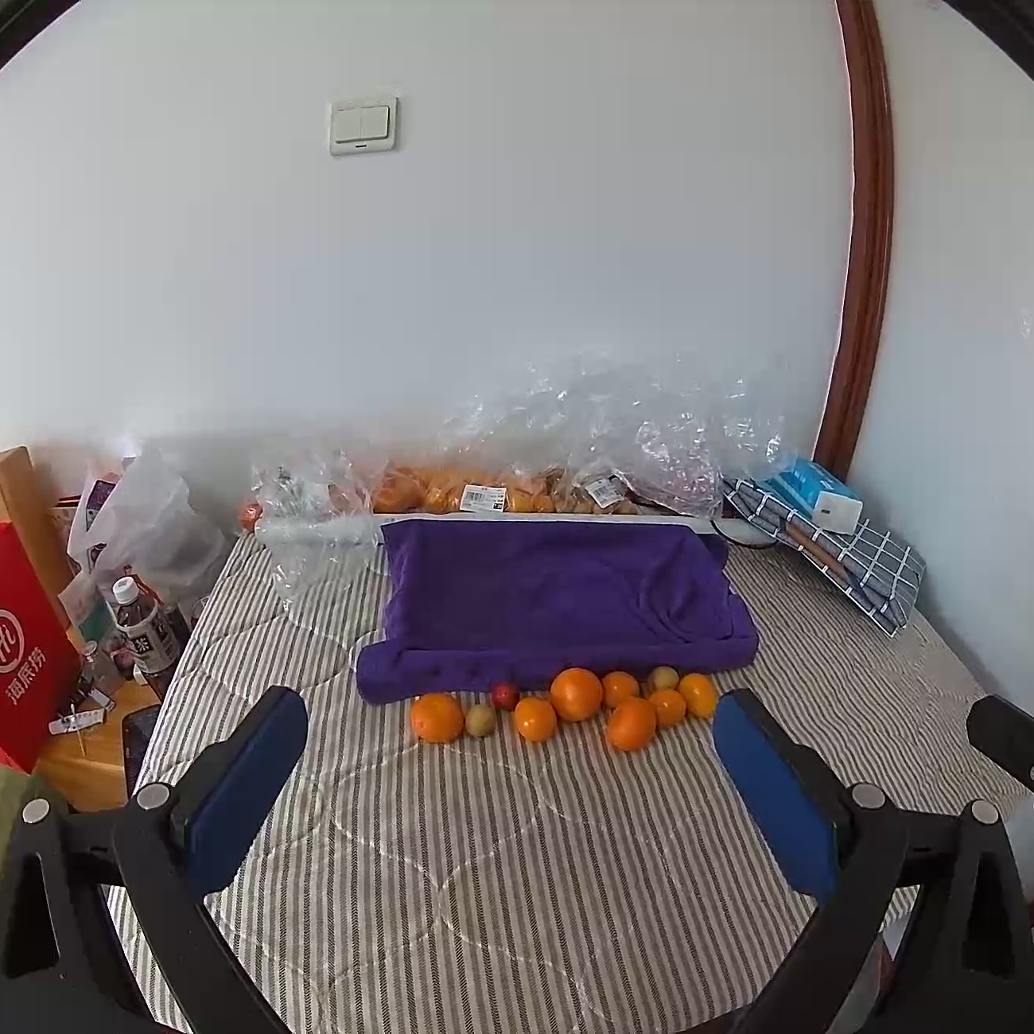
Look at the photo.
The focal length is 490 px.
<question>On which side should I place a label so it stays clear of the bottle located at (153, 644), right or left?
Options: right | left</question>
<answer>right</answer>
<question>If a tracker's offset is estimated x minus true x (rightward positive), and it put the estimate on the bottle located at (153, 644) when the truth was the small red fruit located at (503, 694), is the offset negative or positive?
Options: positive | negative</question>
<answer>negative</answer>
